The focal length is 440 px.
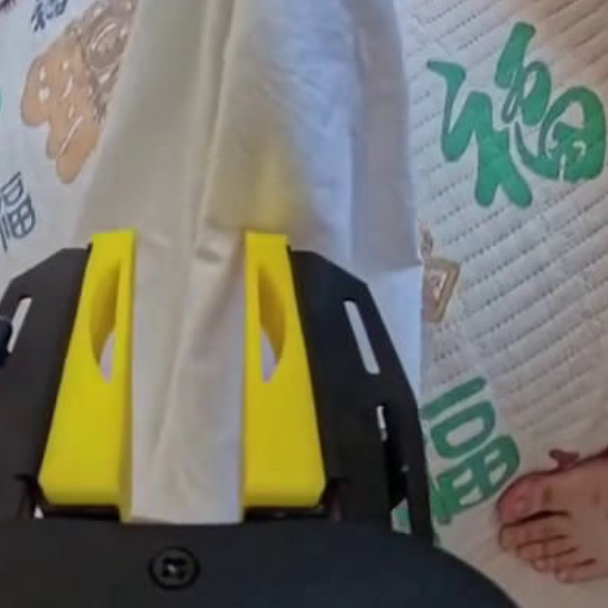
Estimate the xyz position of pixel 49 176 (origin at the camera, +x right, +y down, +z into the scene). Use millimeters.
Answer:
(-247, -120, 364)

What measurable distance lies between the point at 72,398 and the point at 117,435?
1.1 cm

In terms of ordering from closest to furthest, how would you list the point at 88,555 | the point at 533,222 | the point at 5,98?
1. the point at 88,555
2. the point at 533,222
3. the point at 5,98

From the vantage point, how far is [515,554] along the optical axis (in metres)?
0.286

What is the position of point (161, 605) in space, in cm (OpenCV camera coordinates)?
(-1.5, 3.8, 4.6)

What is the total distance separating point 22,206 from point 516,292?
0.445 metres

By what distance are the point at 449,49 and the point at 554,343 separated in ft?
0.686

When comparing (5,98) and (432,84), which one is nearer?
(432,84)

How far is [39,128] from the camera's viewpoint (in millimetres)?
370

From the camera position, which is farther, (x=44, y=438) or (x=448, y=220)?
(x=448, y=220)

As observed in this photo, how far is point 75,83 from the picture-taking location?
35.7cm

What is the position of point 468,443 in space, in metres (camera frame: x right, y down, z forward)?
(0.112, 0.094, 0.286)

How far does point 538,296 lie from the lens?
0.893 ft

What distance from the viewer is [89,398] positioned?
72mm

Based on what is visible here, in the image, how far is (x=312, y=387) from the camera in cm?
8.4

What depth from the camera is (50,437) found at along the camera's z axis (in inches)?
2.53

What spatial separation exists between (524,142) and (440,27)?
0.335ft

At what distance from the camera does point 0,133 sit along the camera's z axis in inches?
15.23

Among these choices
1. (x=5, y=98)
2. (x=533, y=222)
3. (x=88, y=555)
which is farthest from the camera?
(x=5, y=98)

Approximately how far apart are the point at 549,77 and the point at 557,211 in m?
0.093

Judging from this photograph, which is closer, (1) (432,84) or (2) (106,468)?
(2) (106,468)

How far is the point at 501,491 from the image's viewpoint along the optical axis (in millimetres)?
285
